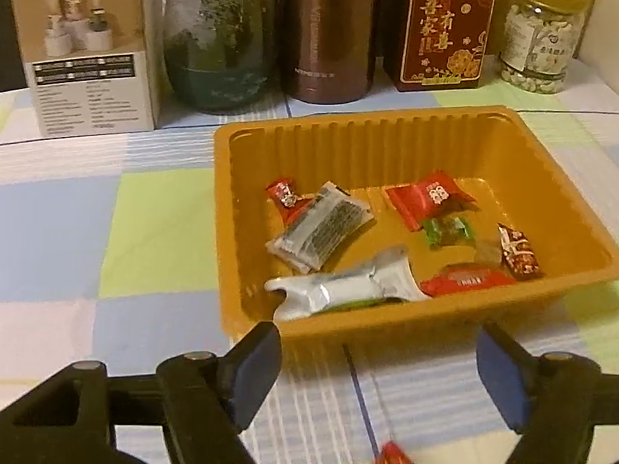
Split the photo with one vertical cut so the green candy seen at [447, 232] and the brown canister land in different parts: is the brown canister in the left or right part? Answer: left
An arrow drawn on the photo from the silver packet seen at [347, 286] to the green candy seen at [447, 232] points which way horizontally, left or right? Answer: right
